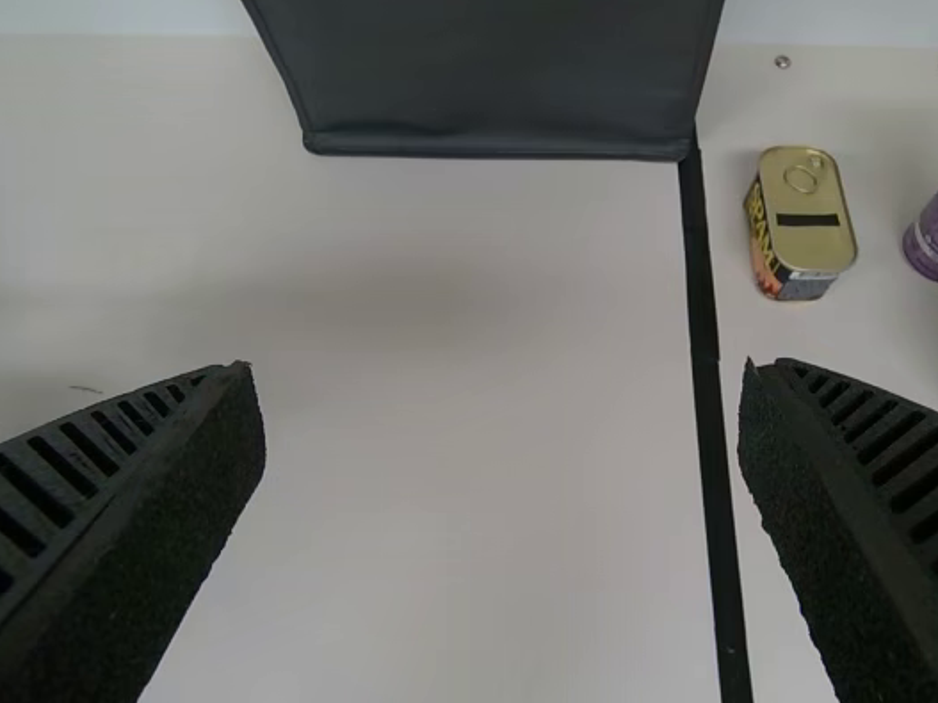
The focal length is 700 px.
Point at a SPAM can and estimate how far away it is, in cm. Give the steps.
Position in the image: (801, 230)
Endpoints: (786, 146), (812, 300)
Apparent size = sqrt((812 - 786)^2 + (300 - 146)^2) = 156 px
Real size ≈ 11.0 cm
Depth = focal length * real size / apparent size = 700 * 11.0 / 156 = 49.4 cm
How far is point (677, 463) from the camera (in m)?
0.44
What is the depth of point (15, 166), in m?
0.53
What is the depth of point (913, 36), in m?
0.59
